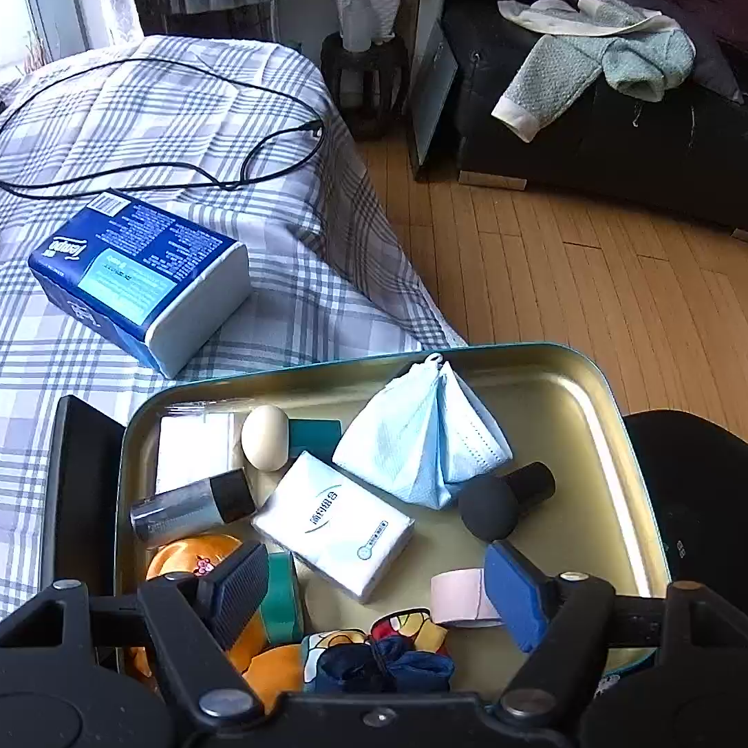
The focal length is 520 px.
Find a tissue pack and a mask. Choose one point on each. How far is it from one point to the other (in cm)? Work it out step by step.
Tissue pack: pixel (143, 276), depth ≈ 30.4 cm
Mask: pixel (422, 434), depth ≈ 28.2 cm
Difference in the image plane ≈ 20.7 cm
Depth difference = 30.4 - 28.2 = 2.2 cm
Total distance = √(difference in the image plane² + depth difference²) = √(20.7² + 2.2²) = 20.8 cm
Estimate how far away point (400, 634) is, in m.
0.231
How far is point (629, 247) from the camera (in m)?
1.001
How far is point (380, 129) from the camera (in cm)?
110.4
